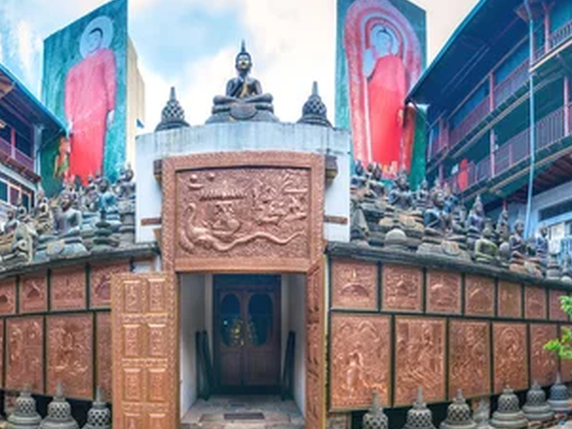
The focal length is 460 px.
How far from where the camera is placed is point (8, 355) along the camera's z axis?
26.4ft

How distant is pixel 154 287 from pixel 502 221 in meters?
7.35

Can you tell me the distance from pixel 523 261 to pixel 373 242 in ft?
13.9

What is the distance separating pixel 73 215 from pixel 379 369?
5739 millimetres

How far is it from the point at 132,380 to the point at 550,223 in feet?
52.9

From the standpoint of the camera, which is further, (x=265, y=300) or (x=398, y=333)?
(x=265, y=300)

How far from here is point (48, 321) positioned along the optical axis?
745 centimetres

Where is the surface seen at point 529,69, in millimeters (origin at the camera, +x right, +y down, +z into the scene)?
(8728, -5207, 16966)

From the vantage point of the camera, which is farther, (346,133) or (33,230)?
(33,230)

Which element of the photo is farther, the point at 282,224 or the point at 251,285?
the point at 251,285

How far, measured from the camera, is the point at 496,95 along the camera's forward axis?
19.8 metres

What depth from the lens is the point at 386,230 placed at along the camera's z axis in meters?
7.57

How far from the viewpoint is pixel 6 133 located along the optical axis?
956 inches

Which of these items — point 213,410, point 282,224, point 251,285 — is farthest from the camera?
point 251,285

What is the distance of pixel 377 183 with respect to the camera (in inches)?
366

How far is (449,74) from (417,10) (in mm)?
4819

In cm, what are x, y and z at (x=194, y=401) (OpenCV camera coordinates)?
(-172, 352, 852)

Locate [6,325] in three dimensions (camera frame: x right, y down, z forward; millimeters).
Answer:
(-5056, 2016, 8150)

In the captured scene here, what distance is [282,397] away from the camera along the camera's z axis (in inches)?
352

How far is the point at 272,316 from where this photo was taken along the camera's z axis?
963 centimetres

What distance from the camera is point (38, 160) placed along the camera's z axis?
25.9 metres

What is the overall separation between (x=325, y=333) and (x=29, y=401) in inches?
190

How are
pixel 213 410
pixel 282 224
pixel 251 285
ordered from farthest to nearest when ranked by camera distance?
pixel 251 285, pixel 213 410, pixel 282 224
